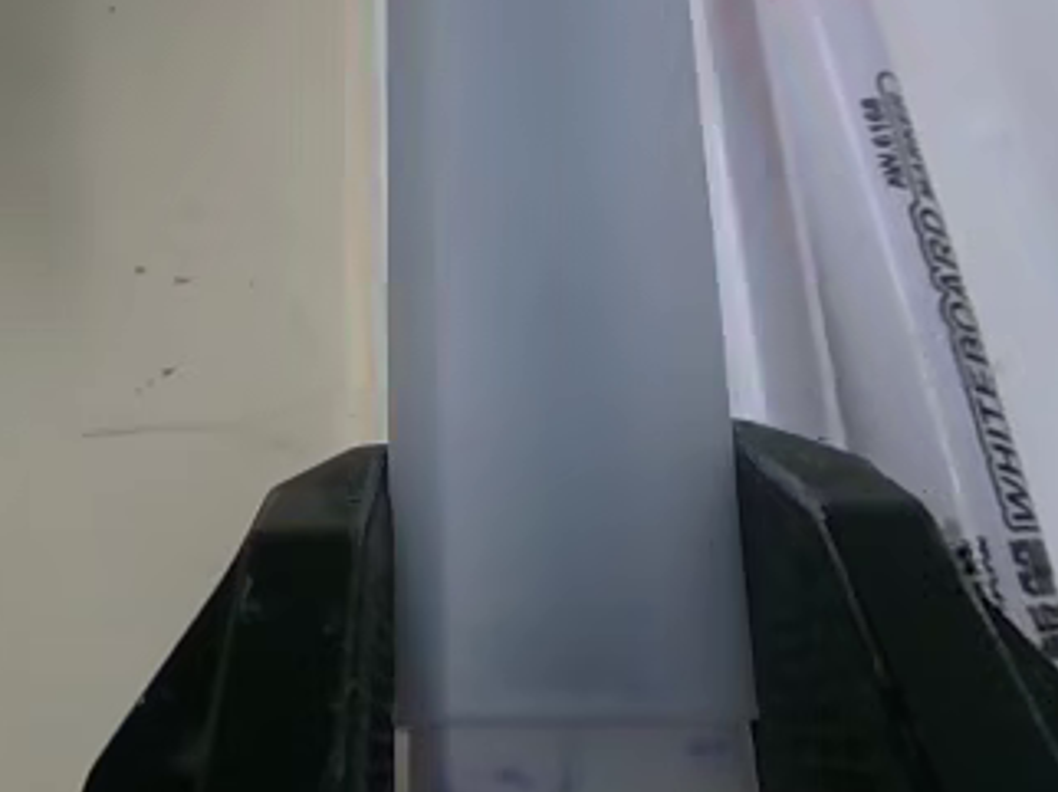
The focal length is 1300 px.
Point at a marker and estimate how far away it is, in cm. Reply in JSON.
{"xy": [921, 399], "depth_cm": 13.0}
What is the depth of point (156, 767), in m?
0.066
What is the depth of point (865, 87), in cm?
14.3
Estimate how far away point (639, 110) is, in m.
0.098
